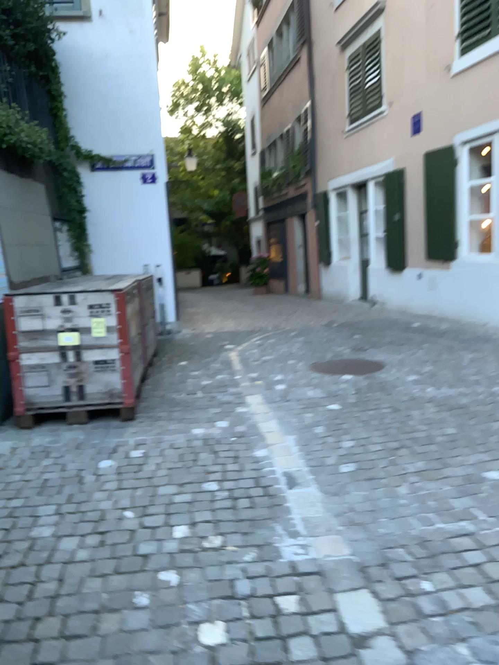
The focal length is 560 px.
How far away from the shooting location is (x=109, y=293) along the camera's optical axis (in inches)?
153

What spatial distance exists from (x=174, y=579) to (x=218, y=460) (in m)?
1.11

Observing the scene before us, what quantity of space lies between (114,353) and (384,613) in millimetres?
2613

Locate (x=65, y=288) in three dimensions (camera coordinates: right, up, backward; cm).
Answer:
(-127, 26, -386)

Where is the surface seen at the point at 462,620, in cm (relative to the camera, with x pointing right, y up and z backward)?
(69, -95, -178)

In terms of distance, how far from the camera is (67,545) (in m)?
2.34

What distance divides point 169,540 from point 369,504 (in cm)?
93

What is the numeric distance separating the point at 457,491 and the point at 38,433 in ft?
8.75

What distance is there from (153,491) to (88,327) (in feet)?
4.92

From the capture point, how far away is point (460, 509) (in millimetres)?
2461

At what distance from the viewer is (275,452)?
3258mm

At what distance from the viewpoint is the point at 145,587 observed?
80.6 inches

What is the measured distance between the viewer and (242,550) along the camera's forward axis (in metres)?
2.25

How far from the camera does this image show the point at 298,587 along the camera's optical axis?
2.00 m

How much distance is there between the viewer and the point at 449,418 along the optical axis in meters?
3.52

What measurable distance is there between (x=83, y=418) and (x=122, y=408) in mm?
299

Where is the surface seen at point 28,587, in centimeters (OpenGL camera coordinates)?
(-83, -98, -209)

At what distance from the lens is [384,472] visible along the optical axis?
2.88m

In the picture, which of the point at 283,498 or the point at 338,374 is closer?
the point at 283,498
